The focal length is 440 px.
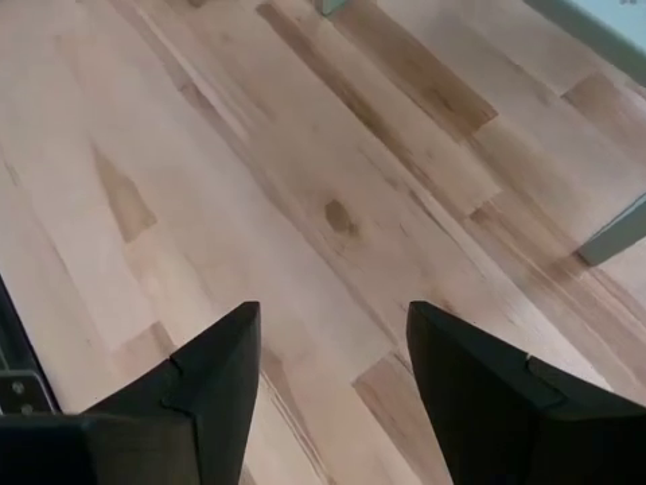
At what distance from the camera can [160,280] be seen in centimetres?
33.2

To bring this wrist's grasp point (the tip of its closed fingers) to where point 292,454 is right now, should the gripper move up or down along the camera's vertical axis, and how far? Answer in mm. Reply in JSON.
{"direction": "down", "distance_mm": 121}

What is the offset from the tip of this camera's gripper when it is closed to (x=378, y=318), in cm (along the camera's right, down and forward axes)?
(3.4, 3.5, 19.9)

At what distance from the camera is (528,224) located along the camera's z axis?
1.053 feet

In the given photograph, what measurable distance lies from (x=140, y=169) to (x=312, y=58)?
17.9cm

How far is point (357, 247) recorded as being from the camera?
32.7 cm

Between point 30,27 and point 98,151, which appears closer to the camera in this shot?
point 98,151

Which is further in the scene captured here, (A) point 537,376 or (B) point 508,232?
(B) point 508,232

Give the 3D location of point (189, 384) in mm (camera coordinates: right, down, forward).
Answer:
(-20, 21, 63)

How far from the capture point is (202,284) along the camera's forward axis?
32.8 cm

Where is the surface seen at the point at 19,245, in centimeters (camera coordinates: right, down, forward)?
(-25.8, 0.3, 35.3)

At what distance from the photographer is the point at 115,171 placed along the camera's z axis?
36.7cm

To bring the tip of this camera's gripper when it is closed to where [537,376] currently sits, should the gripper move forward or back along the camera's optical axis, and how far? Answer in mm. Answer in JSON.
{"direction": "back", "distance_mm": 41}

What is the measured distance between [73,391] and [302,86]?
30.3 cm

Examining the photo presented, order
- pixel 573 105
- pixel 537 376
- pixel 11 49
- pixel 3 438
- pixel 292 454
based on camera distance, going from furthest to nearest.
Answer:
1. pixel 11 49
2. pixel 573 105
3. pixel 292 454
4. pixel 537 376
5. pixel 3 438

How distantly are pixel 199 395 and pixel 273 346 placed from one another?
25.4 centimetres

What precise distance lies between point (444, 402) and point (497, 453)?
0.058ft

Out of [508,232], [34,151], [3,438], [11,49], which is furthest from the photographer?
[11,49]

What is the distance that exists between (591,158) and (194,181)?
307 mm

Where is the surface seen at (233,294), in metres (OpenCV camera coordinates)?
(-0.067, 0.039, 0.323)

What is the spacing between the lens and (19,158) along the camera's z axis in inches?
15.02

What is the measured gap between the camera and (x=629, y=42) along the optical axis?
0.610ft

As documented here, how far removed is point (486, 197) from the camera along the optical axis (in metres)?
0.330

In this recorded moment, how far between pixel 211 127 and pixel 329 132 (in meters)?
0.102

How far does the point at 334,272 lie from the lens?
1.056ft

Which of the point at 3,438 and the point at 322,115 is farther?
the point at 322,115

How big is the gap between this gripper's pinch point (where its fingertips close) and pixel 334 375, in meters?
0.203
